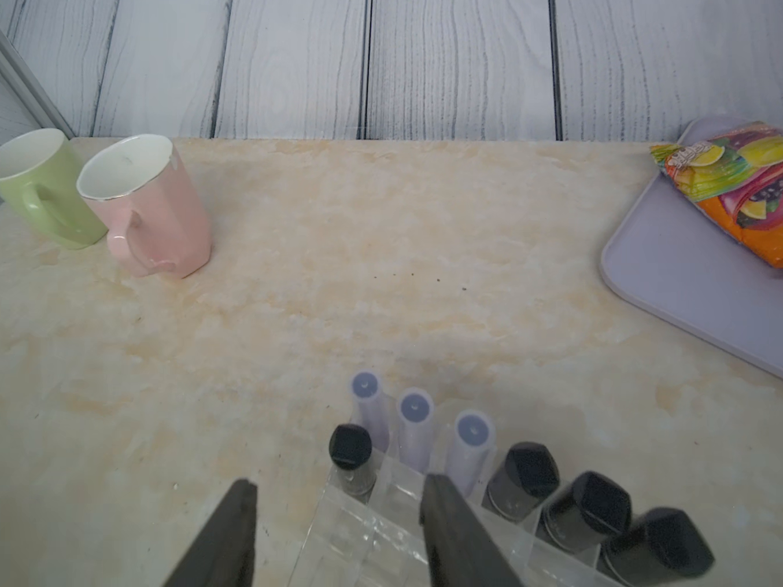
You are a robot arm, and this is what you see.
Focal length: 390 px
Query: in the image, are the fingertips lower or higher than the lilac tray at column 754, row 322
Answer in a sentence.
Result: In the image, the fingertips appear lower than the lilac tray at column 754, row 322.
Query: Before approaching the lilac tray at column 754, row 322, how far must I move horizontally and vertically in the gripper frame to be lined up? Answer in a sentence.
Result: The alignment correction needed for the lilac tray at column 754, row 322 in the gripper's frame is 0.279 metres right and 0.062 metres down.
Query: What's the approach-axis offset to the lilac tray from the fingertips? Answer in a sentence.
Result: I'd say 0.158 metres.
